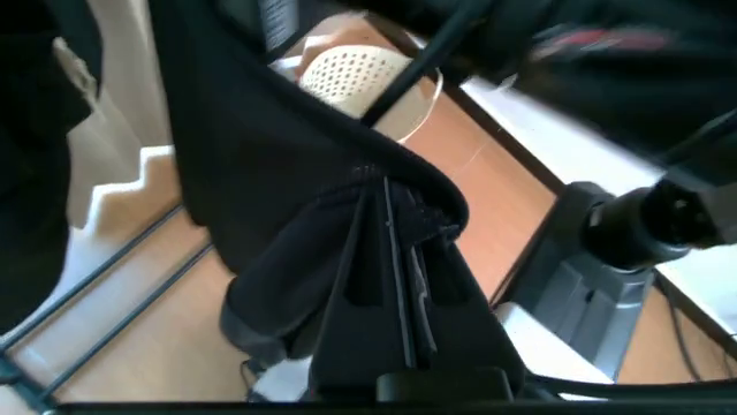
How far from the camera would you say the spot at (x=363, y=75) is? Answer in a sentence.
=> From where the picture was taken, the spot at (x=363, y=75) is about 133.2 cm away.
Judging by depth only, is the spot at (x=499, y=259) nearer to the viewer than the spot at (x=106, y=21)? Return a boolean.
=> false
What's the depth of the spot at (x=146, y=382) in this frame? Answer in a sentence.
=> The picture puts the spot at (x=146, y=382) at a depth of 100.2 cm.
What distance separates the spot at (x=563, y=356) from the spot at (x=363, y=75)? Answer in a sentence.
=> The actual distance between the spot at (x=563, y=356) and the spot at (x=363, y=75) is close to 113.5 cm.
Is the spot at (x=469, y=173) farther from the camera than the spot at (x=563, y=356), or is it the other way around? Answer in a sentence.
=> Out of the spot at (x=469, y=173) and the spot at (x=563, y=356), the one further from the camera is the spot at (x=469, y=173).
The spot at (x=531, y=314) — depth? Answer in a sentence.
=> In camera coordinates, the spot at (x=531, y=314) has a depth of 43.1 cm.
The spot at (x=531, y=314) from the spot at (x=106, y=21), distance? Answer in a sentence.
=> distance from the spot at (x=531, y=314) to the spot at (x=106, y=21) is roughly 86.3 cm
